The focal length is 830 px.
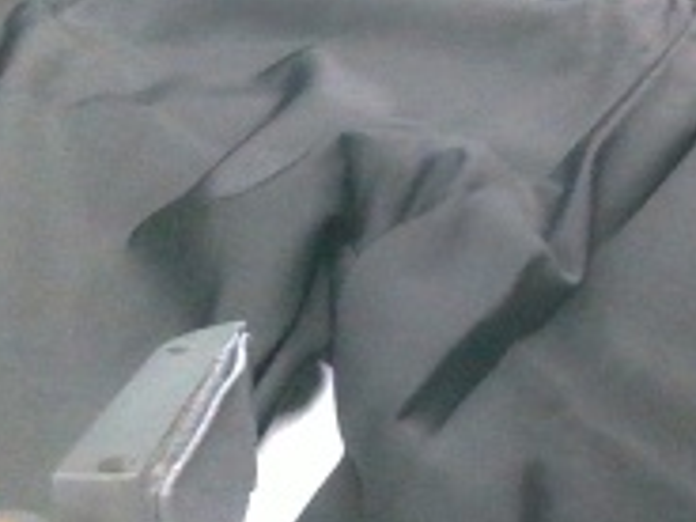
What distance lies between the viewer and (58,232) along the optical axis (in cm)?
19.9

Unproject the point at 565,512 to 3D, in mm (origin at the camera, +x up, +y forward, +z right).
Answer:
(-44, 140, 38)

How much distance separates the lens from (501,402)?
0.156m

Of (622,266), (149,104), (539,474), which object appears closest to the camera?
(539,474)

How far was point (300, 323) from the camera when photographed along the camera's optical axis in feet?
0.556

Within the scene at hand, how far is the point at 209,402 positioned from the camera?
0.085 meters

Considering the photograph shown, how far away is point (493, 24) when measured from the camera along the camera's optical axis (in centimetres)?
24.1

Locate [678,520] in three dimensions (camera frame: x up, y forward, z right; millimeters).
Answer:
(-45, 137, 58)

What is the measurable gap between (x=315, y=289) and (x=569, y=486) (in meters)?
0.065

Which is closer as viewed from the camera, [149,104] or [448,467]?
[448,467]

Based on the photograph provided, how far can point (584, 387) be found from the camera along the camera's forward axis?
157 millimetres

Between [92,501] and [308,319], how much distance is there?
0.342ft

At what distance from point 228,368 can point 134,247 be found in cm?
10.7

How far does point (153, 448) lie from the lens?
0.073 meters

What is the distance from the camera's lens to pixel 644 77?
0.720 ft

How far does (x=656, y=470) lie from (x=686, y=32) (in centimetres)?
14.2

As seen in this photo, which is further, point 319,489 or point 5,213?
point 5,213

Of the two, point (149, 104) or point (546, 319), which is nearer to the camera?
point (546, 319)

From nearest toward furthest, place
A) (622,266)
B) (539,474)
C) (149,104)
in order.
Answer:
(539,474) < (622,266) < (149,104)

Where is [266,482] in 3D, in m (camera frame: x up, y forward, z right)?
(-0.041, 0.150, -0.015)

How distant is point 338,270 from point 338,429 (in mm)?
35

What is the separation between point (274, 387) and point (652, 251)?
0.088 metres

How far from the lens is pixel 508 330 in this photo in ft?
0.529
